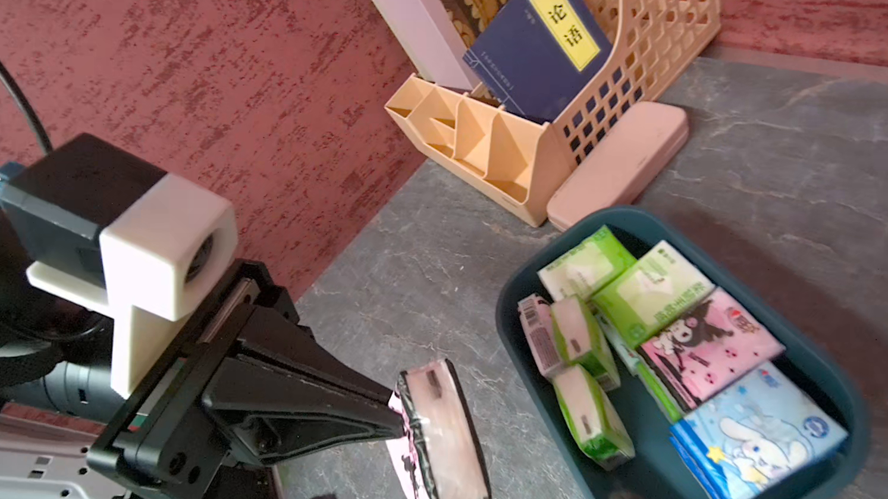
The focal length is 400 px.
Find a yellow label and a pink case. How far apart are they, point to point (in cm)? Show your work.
Yellow label: pixel (547, 0), depth ≈ 43.1 cm
Pink case: pixel (614, 173), depth ≈ 42.1 cm
Difference in the image plane ≈ 19.0 cm
Depth difference = 43.1 - 42.1 = 1.0 cm
Total distance = sqrt(difference in the image plane^2 + depth difference^2) = sqrt(19.0^2 + 1.0^2) = 19.0 cm
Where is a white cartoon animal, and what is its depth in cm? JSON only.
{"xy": [761, 461], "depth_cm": 23.0}
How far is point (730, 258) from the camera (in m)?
0.351
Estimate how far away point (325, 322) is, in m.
0.611
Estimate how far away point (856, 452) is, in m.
0.209
